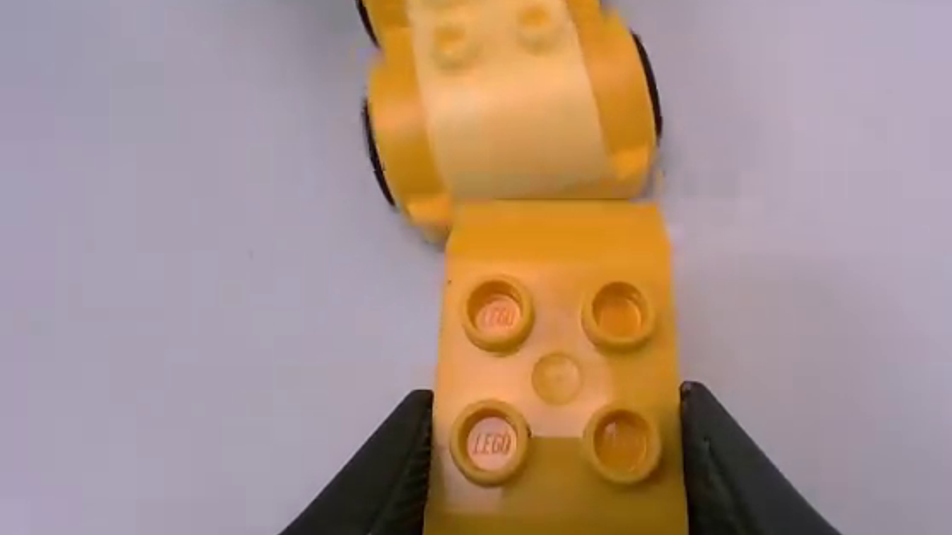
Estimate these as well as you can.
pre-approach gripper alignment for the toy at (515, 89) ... Left by 0.007 metres; up by 0.033 metres
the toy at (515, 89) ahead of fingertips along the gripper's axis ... 0.048 metres
